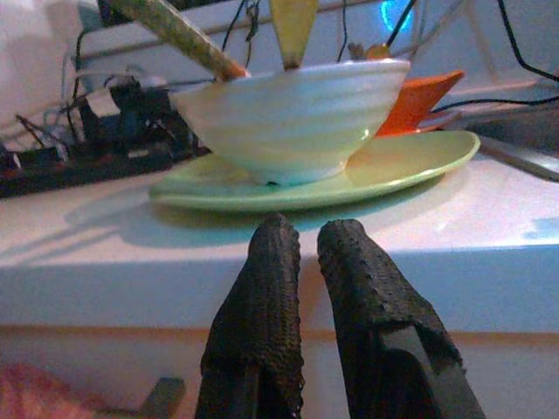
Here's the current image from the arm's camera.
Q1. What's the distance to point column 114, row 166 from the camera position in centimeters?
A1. roughly 41.4 centimeters

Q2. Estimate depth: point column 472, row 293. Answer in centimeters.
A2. roughly 12.7 centimeters

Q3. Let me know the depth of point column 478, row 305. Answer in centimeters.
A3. roughly 12.8 centimeters

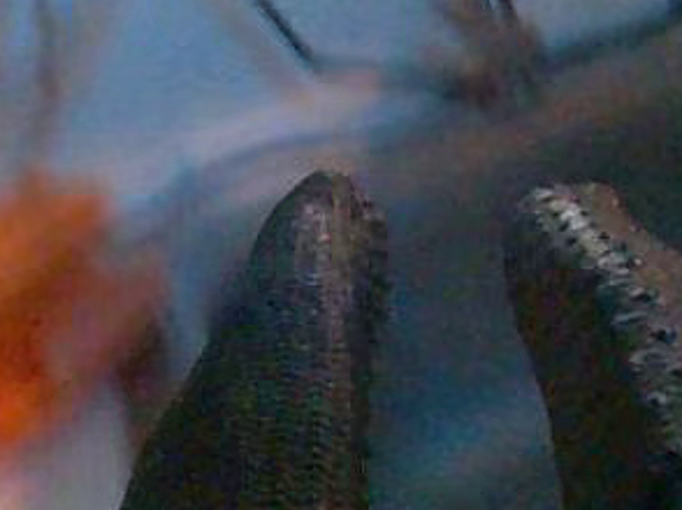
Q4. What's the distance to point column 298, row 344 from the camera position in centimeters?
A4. roughly 7.2 centimeters

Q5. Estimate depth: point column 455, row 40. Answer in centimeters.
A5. roughly 56.8 centimeters

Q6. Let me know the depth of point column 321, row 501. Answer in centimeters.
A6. roughly 6.3 centimeters

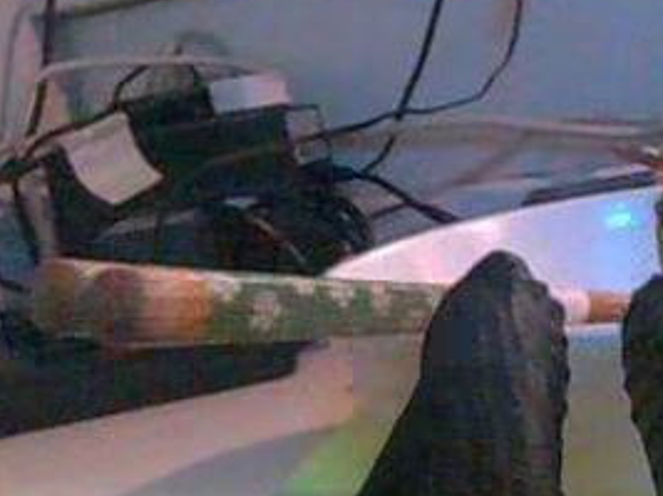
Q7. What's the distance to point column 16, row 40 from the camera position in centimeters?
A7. roughly 75.5 centimeters

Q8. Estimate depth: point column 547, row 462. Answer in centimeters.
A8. roughly 7.2 centimeters

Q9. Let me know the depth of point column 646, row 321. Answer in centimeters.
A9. roughly 9.2 centimeters

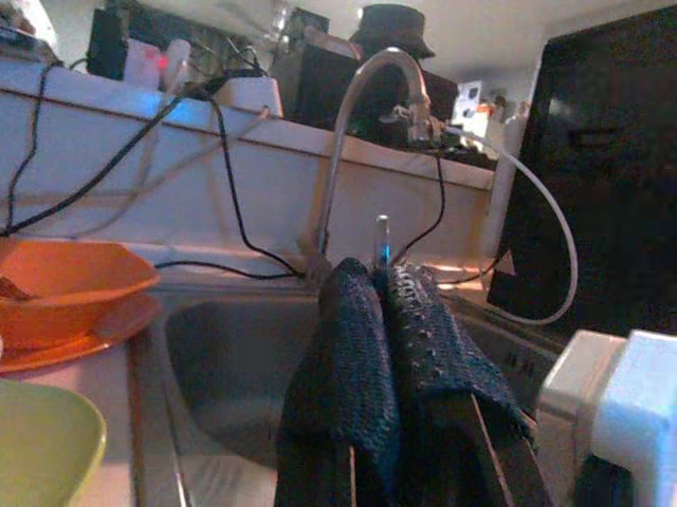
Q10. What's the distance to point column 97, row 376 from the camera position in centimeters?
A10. roughly 30.6 centimeters

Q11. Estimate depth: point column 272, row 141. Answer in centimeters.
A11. roughly 58.2 centimeters

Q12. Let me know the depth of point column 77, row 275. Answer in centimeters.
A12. roughly 39.5 centimeters

